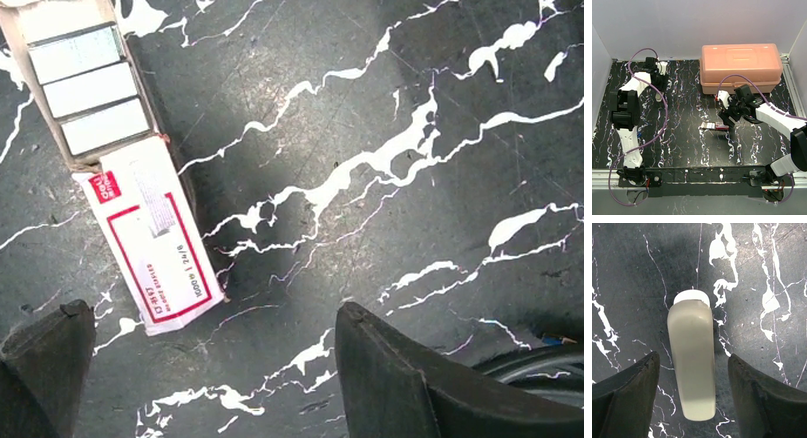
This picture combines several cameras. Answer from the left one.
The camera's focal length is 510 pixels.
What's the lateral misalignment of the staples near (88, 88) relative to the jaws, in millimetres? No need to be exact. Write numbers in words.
forty-seven millimetres to the left
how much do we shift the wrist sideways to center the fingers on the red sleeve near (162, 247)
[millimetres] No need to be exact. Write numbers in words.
nineteen millimetres to the left
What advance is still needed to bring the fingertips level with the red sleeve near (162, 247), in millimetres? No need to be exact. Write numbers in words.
thirty-seven millimetres
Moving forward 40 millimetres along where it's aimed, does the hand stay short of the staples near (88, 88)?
yes
